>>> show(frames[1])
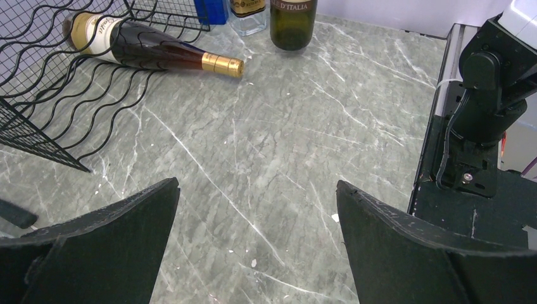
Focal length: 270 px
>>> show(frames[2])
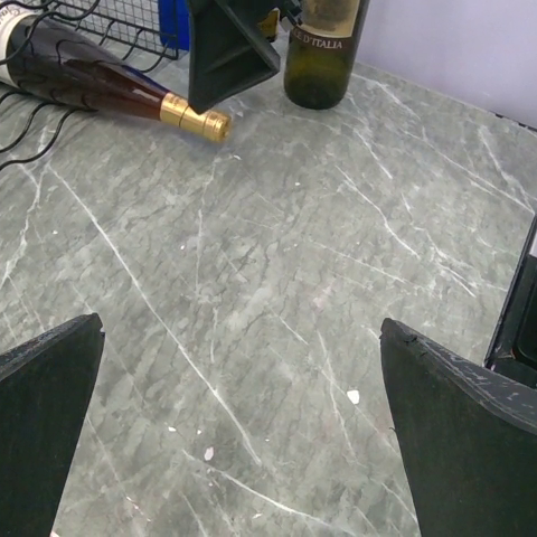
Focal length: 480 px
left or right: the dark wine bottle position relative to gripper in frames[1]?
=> left
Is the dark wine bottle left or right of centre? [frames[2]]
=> left
